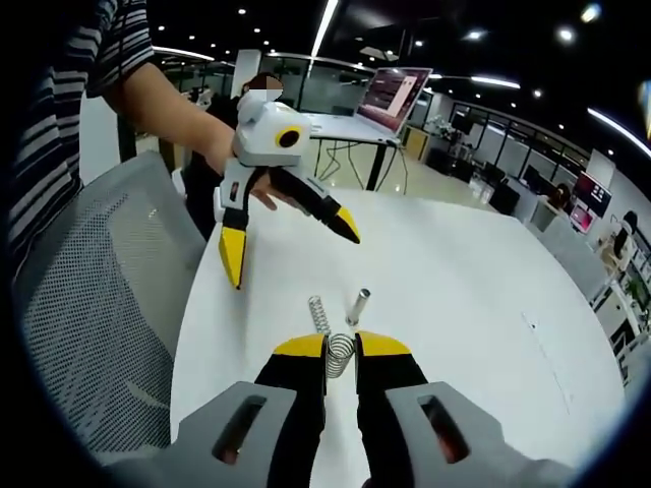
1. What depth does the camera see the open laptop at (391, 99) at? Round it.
About 55 centimeters.
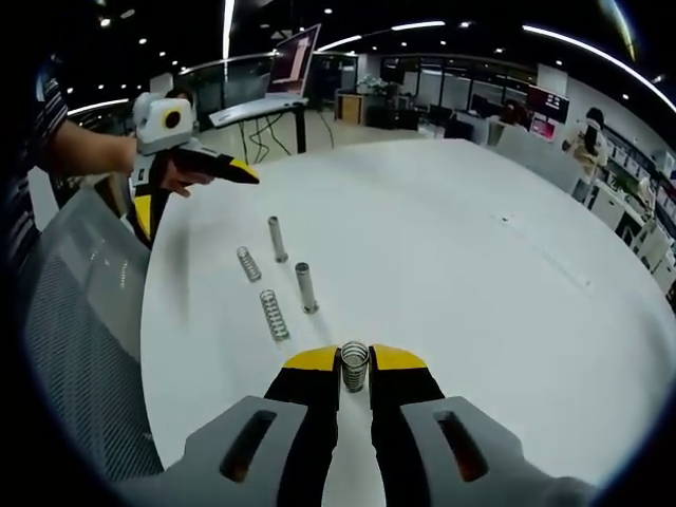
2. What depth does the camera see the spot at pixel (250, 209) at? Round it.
About 35 centimeters.
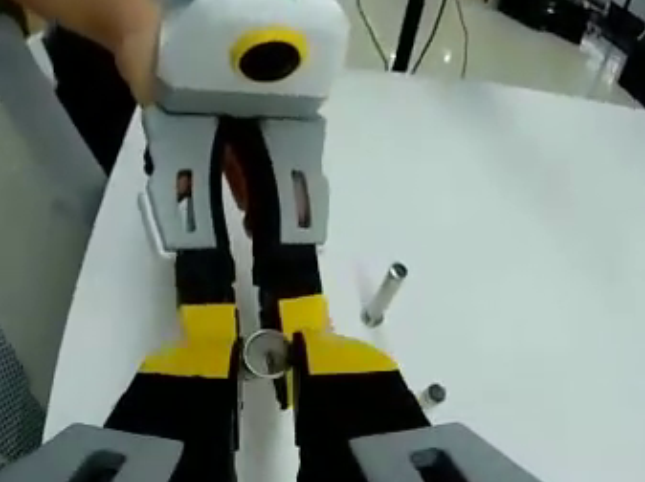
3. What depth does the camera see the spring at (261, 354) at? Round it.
About 13 centimeters.
